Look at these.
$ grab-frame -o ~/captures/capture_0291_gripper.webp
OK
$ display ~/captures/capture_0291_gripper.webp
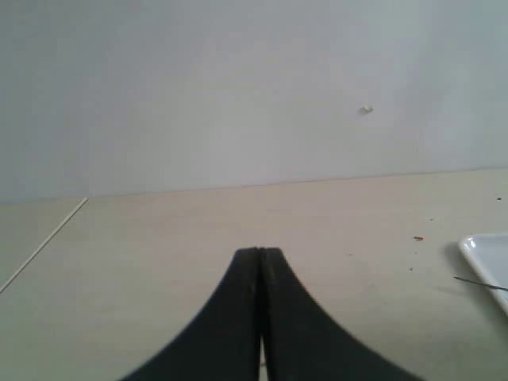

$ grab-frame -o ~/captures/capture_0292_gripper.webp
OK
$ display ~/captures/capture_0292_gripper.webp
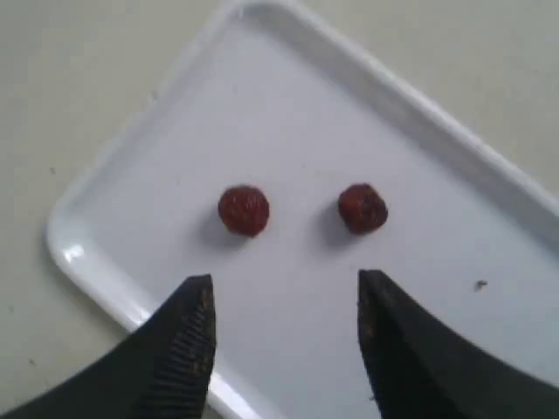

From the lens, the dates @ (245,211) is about 21 centimetres away.
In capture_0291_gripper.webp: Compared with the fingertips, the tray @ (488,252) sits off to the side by 28 centimetres to the right.
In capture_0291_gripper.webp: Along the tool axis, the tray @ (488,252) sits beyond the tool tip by 30 centimetres.
